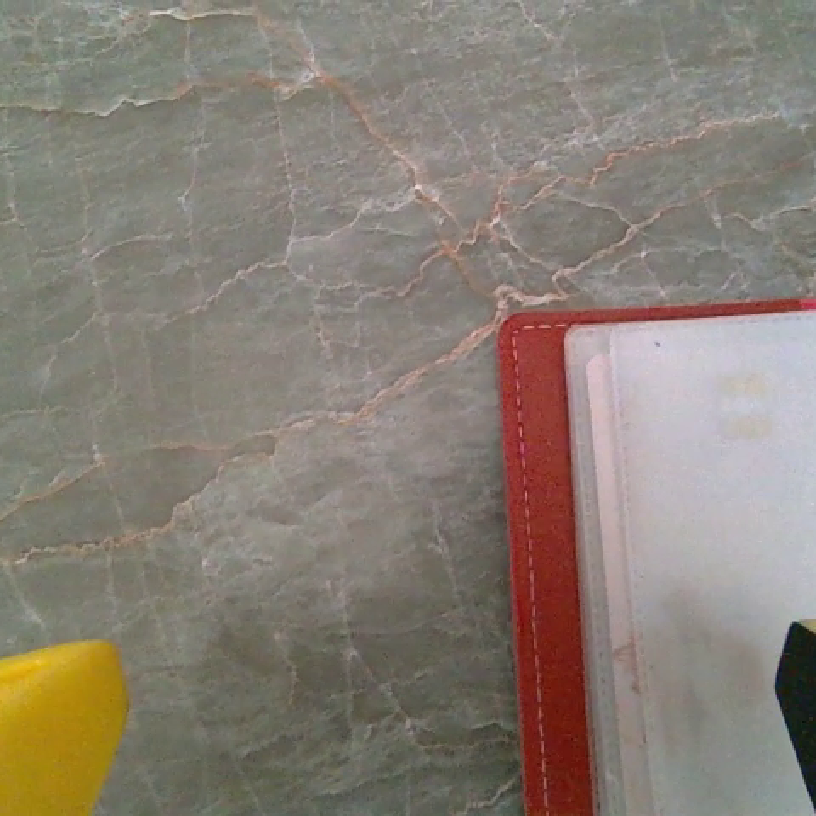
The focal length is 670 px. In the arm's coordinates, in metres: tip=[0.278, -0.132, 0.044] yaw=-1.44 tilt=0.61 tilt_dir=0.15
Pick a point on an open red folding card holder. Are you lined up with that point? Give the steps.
Open red folding card holder: at (538, 563)
Where the gripper would land if lowered vertically: (453, 619)
Error right in the image ~ 0.017 m
Error up in the image ~ 0.011 m
Image right, in the arm's axes = (cos(yaw), sin(yaw)) = (cos(-1.44), sin(-1.44)) = (0.130, -0.991)
Image up, in the arm's axes = (-sin(yaw), cos(yaw)) = (0.991, 0.130)
Move = error right * image right + error up * image up = 0.017 * (0.130, -0.991) + 0.011 * (0.991, 0.130) = (0.013, -0.015) m
Target = tip + move = (0.278, -0.132) + (0.013, -0.015) = (0.291, -0.147) m
Length of the move = sqrt(0.013**2 + (-0.015)**2) = 0.01985 m
Lined up (within 0.02 m)? 0.01985 < 0.02, so yes
